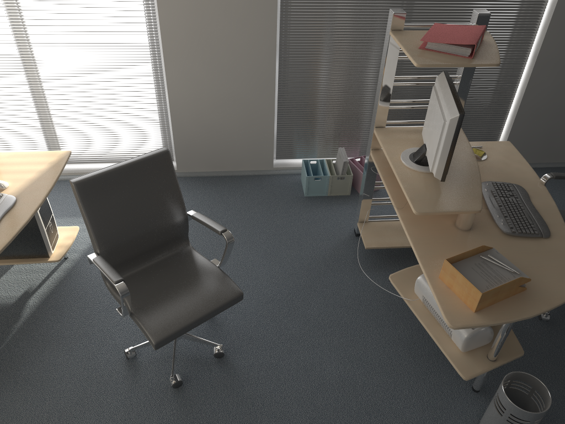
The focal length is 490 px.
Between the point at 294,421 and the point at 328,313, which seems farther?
the point at 328,313

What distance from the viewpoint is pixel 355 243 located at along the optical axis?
349cm

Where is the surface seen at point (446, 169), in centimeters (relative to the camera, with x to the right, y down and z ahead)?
(81, -21, 242)

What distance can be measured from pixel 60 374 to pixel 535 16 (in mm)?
3944

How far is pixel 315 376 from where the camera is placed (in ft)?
8.64

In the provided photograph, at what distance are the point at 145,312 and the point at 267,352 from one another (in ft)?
2.65

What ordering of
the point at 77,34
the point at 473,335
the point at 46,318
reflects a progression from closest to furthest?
the point at 473,335 → the point at 46,318 → the point at 77,34

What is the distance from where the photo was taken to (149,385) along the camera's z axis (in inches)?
101

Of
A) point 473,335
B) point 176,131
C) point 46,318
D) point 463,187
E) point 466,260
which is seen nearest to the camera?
point 466,260

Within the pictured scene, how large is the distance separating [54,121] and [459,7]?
3.12m

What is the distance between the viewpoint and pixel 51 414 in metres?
2.42

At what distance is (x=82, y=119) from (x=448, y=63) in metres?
2.75

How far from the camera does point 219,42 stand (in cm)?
343

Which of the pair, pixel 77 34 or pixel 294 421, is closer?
pixel 294 421

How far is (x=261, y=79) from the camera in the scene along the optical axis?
363 centimetres

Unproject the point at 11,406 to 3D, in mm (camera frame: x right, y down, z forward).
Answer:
(-1350, 970, 2441)

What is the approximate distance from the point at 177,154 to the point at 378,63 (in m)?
1.73

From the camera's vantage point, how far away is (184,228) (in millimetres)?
2586

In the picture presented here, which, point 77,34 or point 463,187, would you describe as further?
point 77,34

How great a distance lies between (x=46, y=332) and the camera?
2.80 m

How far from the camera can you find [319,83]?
149 inches

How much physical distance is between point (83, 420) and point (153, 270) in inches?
31.3

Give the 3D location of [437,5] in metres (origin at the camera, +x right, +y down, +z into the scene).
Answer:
(1.11, -1.47, 3.49)
